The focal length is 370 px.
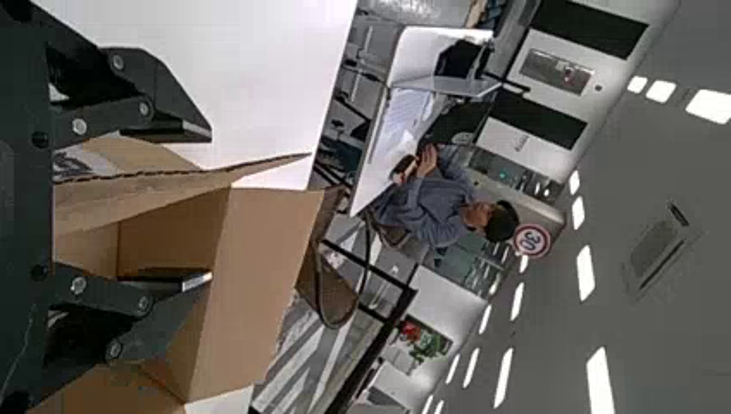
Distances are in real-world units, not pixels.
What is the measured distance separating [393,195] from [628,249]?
3.703 meters

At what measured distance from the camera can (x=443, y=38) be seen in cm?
123.1

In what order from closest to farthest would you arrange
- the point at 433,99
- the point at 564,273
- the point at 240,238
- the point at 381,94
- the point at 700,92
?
1. the point at 240,238
2. the point at 381,94
3. the point at 433,99
4. the point at 700,92
5. the point at 564,273

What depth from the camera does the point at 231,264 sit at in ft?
0.872

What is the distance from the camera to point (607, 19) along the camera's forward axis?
848.9 centimetres

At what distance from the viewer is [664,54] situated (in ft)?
23.126

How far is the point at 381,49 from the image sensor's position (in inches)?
92.75

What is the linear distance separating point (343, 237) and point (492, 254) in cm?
905.5

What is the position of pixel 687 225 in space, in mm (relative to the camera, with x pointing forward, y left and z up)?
(3349, -2910, -176)

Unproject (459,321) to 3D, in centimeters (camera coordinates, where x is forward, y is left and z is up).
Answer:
(1120.4, -281.4, -349.5)

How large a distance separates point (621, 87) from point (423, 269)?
766.8 centimetres

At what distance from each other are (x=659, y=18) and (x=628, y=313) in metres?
7.837

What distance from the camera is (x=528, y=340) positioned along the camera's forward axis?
19.814ft

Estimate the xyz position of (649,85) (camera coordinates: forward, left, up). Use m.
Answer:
(7.043, -5.399, 2.297)

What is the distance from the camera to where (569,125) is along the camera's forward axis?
945.4cm

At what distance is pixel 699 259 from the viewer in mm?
2953

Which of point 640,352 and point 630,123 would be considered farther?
point 630,123

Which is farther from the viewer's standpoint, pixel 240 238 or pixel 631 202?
pixel 631 202

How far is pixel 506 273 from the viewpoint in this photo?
460.69 inches

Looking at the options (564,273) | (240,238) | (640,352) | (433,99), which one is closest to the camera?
(240,238)

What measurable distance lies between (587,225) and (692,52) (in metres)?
2.994

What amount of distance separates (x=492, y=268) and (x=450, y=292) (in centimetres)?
152.8

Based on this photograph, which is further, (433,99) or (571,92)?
(571,92)
